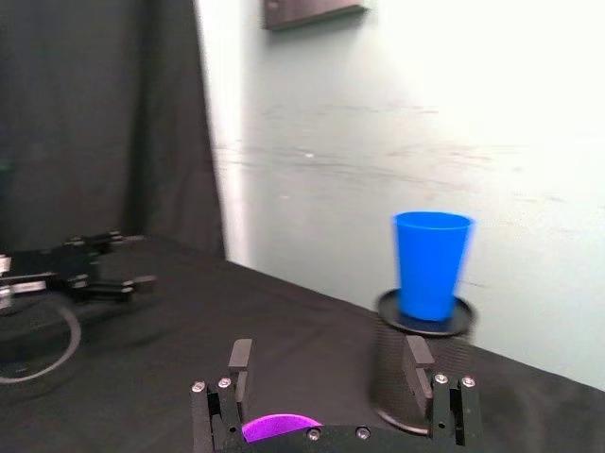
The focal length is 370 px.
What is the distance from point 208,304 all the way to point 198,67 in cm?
65.3

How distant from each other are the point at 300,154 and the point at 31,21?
1.950 ft

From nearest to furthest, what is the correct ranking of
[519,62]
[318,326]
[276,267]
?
1. [318,326]
2. [519,62]
3. [276,267]

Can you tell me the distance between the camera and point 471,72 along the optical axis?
643 mm

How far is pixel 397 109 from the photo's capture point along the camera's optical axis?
0.74 metres

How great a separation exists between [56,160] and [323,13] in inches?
24.80

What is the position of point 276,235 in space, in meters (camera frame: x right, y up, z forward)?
(-0.070, -0.023, 1.043)

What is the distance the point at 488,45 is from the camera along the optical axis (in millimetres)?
619

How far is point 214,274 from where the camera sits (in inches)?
25.77

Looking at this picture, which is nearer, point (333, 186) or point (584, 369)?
point (584, 369)

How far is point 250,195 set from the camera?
108.1 cm

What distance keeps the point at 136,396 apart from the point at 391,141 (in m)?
0.63

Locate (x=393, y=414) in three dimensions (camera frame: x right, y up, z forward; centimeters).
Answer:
(8.0, -16.3, 32.1)

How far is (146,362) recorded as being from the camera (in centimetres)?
40.6

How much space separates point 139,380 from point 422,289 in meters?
0.29

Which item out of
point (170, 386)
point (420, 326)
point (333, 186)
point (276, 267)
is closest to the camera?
point (420, 326)

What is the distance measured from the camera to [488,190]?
2.182ft

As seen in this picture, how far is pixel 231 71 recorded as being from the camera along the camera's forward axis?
101.2 centimetres

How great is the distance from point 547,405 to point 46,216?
2.930ft

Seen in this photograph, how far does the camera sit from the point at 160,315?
20.10 inches

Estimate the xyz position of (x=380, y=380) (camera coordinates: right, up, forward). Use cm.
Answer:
(7.0, -13.6, 32.8)

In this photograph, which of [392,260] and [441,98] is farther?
[392,260]

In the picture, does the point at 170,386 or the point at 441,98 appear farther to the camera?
the point at 441,98
